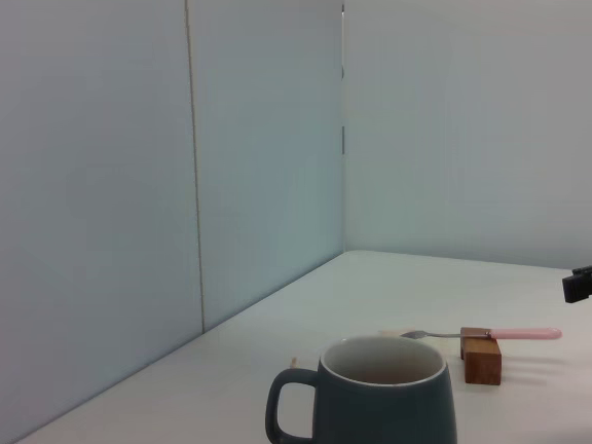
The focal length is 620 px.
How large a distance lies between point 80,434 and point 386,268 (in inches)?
21.49

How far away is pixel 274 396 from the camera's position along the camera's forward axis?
0.425 meters

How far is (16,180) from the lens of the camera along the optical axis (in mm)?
468

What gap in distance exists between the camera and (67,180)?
1.680ft

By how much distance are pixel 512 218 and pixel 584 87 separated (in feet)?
0.678

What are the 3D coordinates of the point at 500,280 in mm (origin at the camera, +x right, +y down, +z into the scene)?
(277, 79, 868)

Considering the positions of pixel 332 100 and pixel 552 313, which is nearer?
pixel 552 313

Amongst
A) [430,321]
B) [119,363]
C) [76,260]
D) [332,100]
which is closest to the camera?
[76,260]

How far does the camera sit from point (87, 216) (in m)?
0.535

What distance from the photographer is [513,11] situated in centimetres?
89.4

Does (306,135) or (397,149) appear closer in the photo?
(306,135)

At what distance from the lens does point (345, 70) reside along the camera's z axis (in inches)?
39.40

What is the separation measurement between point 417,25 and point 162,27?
1.545ft

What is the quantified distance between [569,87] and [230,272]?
21.31 inches

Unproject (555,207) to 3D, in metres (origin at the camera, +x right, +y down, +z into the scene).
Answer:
(0.376, -0.022, 0.930)

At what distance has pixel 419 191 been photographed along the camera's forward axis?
997mm

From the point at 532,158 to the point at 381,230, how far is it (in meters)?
0.252

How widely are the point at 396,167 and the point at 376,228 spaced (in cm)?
10.7

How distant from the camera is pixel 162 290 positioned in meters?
0.632

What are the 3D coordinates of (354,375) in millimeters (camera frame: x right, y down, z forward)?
(40, 106, 435)

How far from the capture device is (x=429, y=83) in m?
0.958

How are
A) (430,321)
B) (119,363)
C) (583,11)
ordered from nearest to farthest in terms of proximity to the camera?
1. (119,363)
2. (430,321)
3. (583,11)

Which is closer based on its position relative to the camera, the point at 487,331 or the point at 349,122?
the point at 487,331
